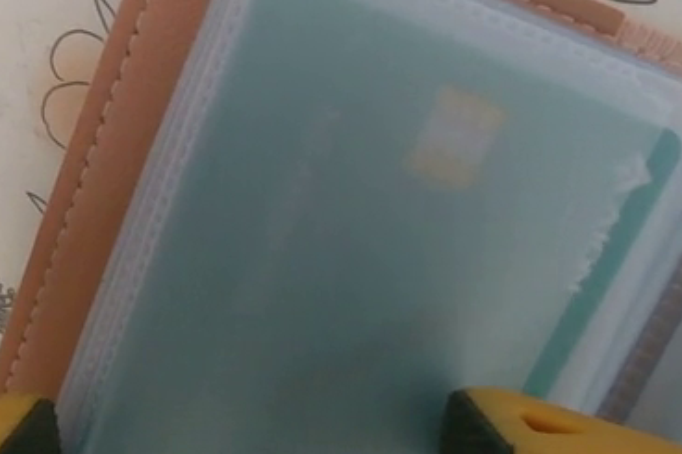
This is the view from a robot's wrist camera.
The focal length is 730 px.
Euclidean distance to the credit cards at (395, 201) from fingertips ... 1.4 inches
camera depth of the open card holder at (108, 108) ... 3.8 inches
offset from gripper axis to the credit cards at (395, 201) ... right 0.7 inches / up 1.2 inches
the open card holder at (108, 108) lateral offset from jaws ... left 0.7 inches
